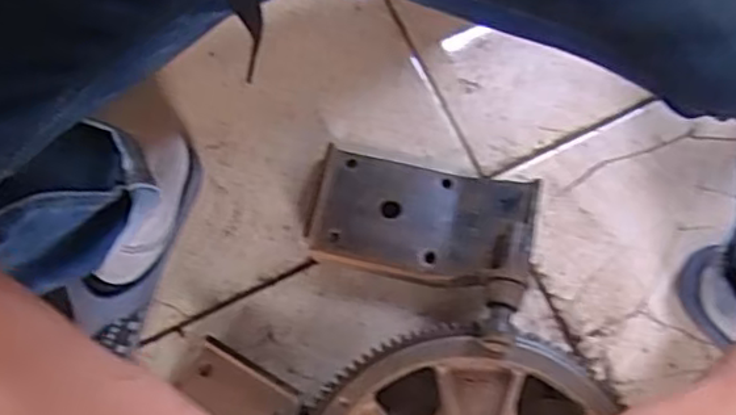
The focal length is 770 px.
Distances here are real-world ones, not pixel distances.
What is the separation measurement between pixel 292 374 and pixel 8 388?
1.679ft

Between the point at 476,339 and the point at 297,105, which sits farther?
the point at 297,105

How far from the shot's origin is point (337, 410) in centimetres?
64.5

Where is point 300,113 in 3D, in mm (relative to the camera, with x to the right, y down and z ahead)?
(-66, -91, 752)

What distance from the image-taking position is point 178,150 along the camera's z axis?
69.1 centimetres

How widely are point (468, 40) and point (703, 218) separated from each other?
0.284 meters

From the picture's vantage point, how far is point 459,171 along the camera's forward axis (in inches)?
29.05

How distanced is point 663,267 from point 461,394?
0.232 metres

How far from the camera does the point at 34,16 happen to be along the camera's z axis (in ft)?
1.257

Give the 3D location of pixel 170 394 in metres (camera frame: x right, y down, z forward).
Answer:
(-0.055, 0.052, 0.214)

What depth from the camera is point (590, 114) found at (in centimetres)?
75.3

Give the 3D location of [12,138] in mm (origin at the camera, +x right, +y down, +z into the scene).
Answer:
(-169, -33, 367)

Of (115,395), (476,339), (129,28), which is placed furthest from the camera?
(476,339)

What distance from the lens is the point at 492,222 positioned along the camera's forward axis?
2.294 feet

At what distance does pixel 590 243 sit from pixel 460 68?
0.211 meters

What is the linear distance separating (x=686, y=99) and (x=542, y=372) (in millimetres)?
327

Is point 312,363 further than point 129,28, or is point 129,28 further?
point 312,363

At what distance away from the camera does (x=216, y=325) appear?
2.316ft

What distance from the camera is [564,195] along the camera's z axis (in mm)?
737

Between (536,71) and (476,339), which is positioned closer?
(476,339)

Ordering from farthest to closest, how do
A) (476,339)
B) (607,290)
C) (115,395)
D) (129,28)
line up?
(607,290) > (476,339) > (129,28) > (115,395)

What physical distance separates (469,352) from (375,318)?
9.7cm

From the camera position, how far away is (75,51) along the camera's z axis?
0.400 m
